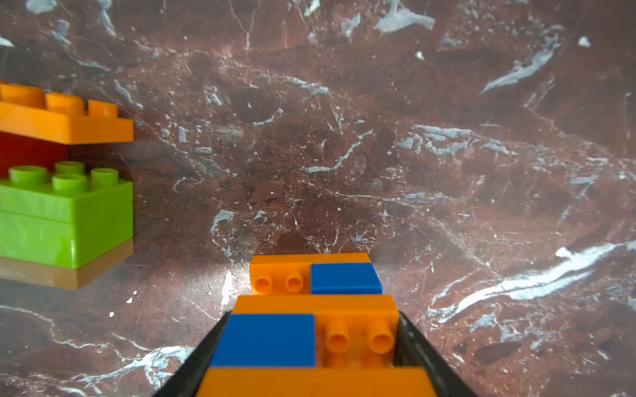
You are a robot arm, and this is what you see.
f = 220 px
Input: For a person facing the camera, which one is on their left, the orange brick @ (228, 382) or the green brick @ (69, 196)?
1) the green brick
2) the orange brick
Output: 2
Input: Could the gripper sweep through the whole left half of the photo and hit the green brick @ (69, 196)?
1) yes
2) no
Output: 1
